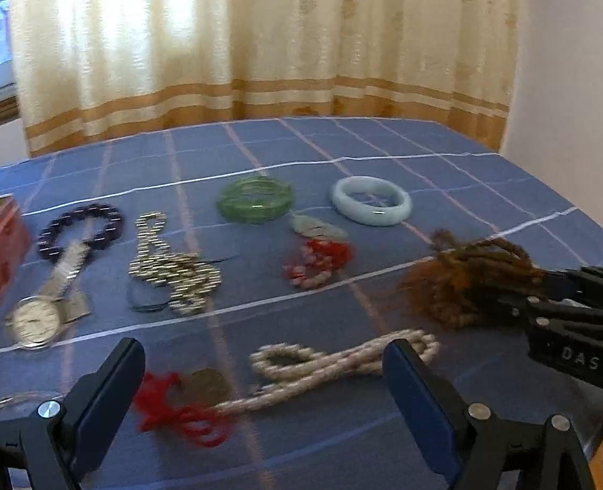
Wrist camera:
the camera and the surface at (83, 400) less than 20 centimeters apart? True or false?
True.
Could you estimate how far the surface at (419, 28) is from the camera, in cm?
I'd say 89.7 centimeters.
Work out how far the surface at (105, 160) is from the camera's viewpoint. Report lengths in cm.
Around 35.7 centimeters.
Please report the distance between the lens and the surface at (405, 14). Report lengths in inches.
32.9 inches from the camera.
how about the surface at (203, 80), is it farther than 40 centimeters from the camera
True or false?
True.
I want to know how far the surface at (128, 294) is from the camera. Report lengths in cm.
18.2 centimeters from the camera.
